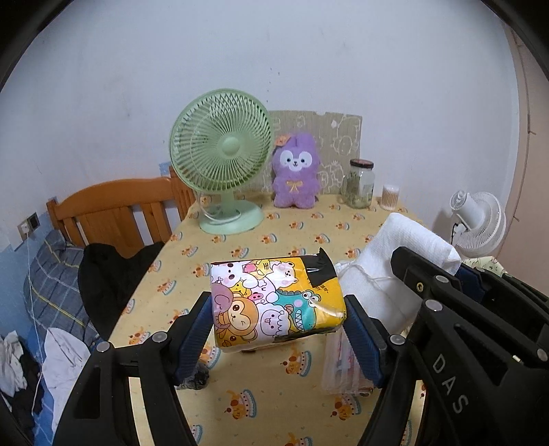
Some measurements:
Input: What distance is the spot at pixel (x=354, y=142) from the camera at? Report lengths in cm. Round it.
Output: Approximately 61cm
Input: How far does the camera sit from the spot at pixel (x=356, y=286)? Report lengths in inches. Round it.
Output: Approximately 5in
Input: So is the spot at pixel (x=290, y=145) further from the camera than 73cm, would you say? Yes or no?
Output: No
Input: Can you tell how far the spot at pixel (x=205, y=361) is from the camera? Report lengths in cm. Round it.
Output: Approximately 23cm
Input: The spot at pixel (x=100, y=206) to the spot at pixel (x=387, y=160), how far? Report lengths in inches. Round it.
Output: Approximately 45in
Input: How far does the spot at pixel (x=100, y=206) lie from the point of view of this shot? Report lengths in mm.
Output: Approximately 655mm
